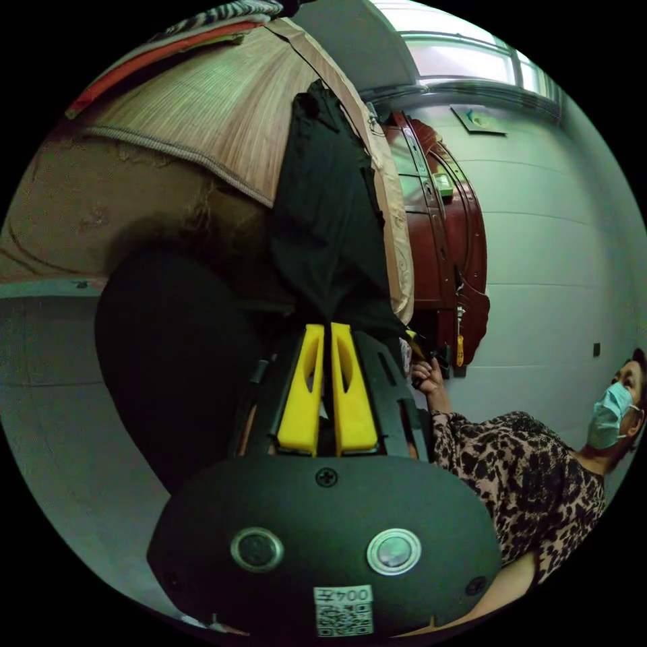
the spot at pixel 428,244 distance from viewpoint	103.2 cm
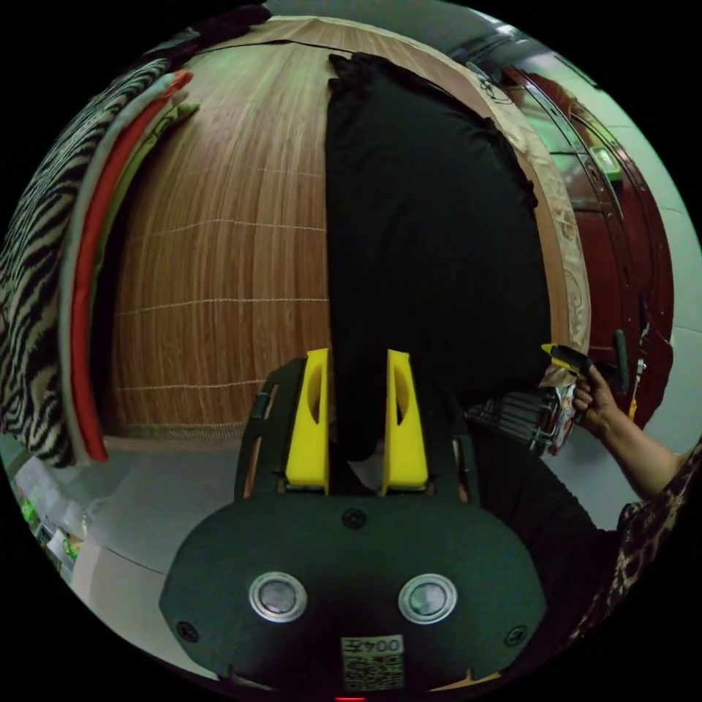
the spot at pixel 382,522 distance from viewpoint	4.4 cm
